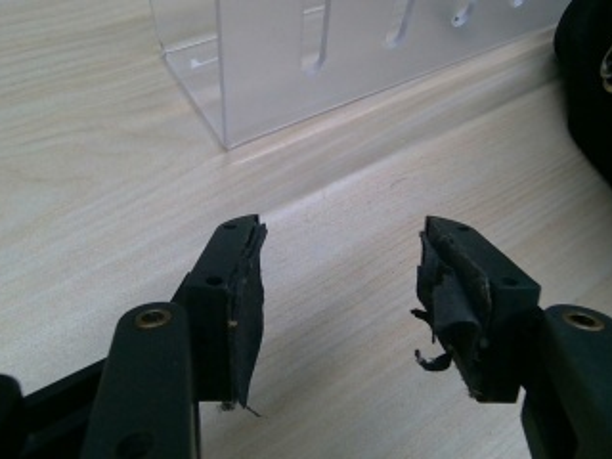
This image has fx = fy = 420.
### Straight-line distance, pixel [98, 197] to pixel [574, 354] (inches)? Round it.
Pixel [574, 354] lies at a distance from pixel [98, 197] of about 6 inches.

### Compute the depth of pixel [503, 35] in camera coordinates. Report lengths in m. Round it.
Pixel [503, 35] appears at a camera distance of 0.22 metres.

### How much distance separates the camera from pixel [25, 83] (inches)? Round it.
Measured from the camera, pixel [25, 83] is 7 inches away.

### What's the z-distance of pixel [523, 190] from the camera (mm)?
Pixel [523, 190] lies at roughly 181 millimetres from the camera.

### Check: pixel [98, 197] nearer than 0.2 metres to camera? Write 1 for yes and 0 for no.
1

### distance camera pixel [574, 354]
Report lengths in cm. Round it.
The distance from the camera to pixel [574, 354] is 6 centimetres.

